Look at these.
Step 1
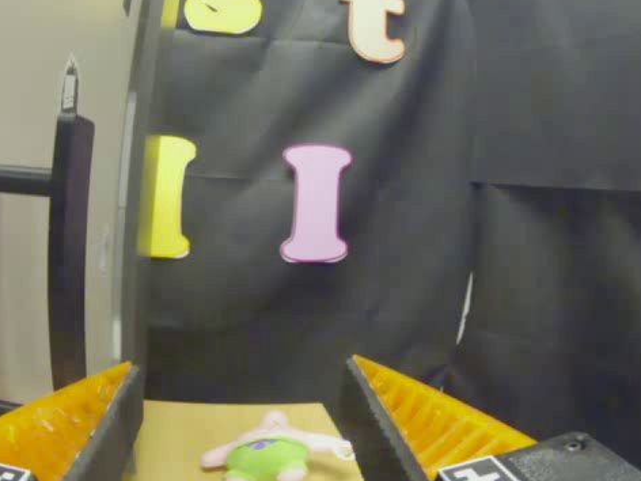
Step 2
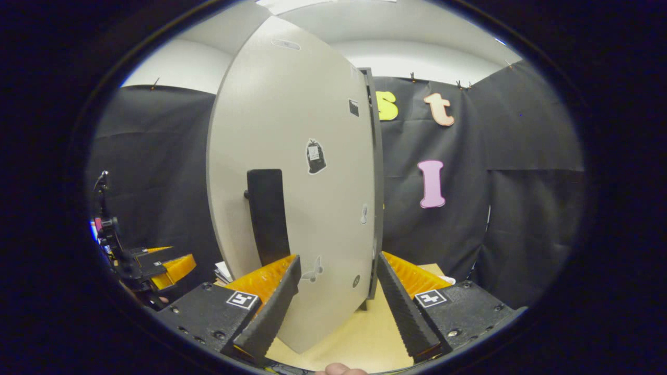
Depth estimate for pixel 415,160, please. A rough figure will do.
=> 82 centimetres
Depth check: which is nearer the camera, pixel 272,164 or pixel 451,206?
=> Pixel 272,164
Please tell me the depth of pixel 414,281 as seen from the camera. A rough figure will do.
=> 9 centimetres
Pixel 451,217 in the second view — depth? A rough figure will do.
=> 74 centimetres
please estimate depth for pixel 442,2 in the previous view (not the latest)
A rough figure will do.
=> 98 centimetres
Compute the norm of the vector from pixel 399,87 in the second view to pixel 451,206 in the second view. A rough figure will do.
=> 90 centimetres
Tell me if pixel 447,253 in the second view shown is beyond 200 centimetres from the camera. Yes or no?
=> No
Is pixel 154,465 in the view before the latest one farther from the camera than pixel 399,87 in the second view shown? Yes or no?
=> No
